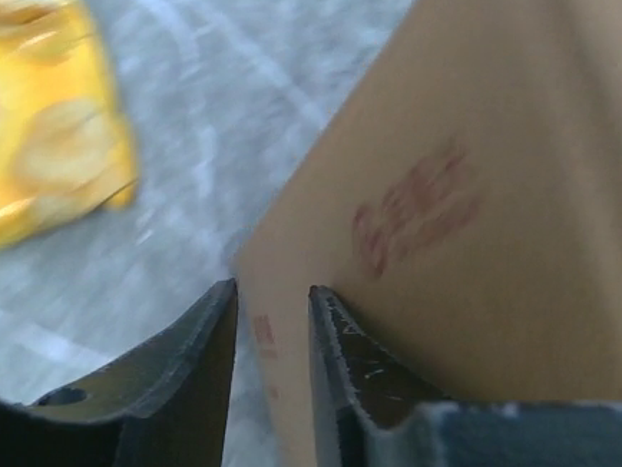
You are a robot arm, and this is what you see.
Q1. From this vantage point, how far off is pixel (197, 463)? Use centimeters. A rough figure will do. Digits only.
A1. 9

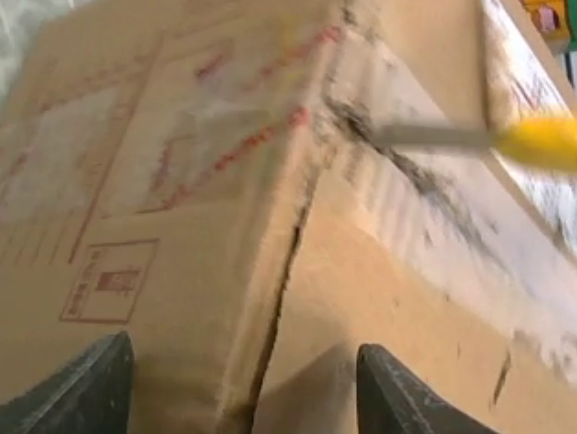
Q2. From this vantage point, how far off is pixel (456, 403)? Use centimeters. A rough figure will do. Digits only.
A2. 19

